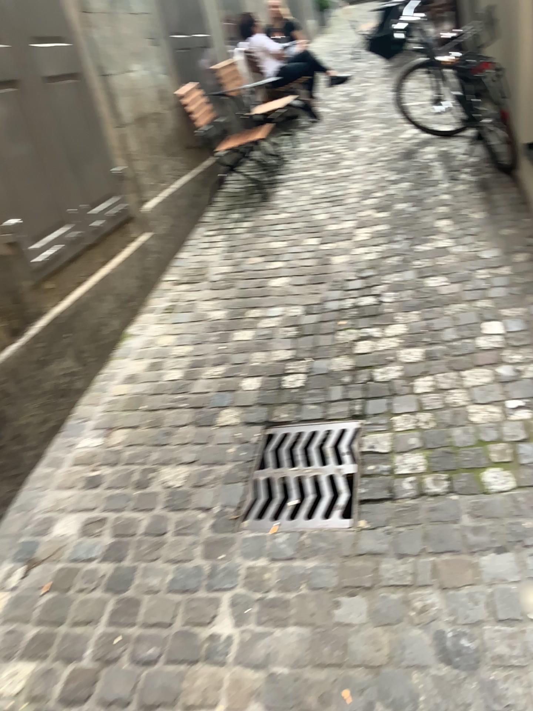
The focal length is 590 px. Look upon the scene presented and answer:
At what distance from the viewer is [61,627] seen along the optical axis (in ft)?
5.60

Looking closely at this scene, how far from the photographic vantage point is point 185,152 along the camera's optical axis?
4402 mm

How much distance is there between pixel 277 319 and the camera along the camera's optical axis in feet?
9.89

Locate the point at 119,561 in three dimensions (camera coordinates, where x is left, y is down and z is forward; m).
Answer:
(0.46, 0.68, 1.87)

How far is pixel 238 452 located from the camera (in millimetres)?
2227

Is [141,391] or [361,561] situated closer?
[361,561]

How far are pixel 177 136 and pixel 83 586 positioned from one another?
335 cm

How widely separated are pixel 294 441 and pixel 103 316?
1251 millimetres

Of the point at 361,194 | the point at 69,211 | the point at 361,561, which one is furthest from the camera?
the point at 361,194

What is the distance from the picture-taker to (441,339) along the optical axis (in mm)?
2498

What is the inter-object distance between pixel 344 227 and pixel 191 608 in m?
2.76

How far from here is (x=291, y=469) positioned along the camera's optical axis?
2092 mm

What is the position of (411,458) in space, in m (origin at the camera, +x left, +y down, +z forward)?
(-0.49, 0.37, 1.97)

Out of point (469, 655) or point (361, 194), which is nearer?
point (469, 655)

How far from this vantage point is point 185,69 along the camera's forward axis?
15.2 feet

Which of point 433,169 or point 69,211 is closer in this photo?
point 69,211

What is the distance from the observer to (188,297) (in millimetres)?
3426

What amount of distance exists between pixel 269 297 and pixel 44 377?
51.7 inches

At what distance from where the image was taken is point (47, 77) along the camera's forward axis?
8.85 feet

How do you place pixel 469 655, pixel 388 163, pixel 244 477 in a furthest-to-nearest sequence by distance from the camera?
pixel 388 163
pixel 244 477
pixel 469 655

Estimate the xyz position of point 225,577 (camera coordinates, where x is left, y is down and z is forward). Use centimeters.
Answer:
(12, 68, 174)

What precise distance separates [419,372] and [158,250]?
1936 mm

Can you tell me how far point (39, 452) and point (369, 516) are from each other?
1.34 m
